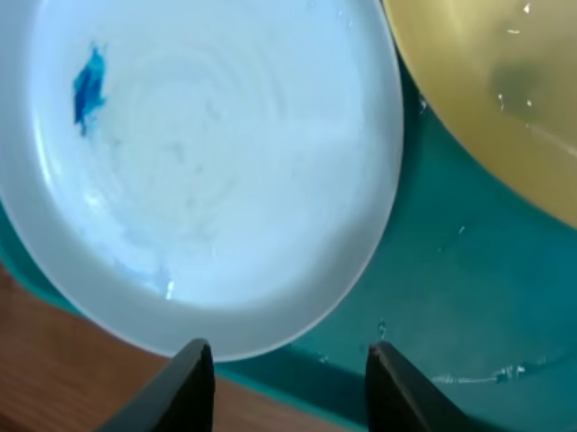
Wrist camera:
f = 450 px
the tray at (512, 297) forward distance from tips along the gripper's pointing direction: 1.8 in.
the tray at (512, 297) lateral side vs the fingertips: Right.
